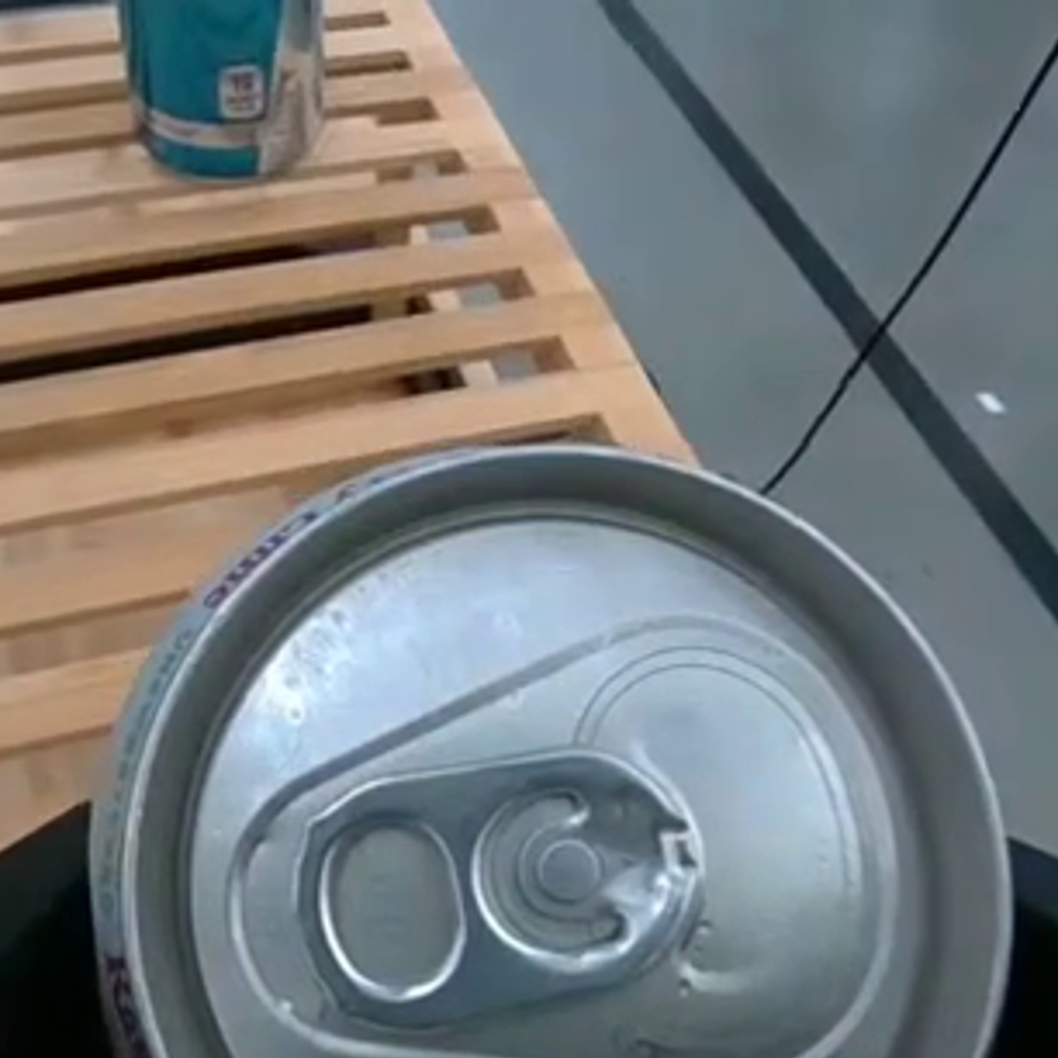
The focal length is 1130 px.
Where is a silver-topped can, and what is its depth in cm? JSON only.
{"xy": [554, 883], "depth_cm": 7.1}
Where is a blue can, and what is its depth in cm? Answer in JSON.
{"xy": [223, 53], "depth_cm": 27.4}
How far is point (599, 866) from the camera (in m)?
0.07
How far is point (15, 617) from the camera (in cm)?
22.2
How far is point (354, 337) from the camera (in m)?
0.28
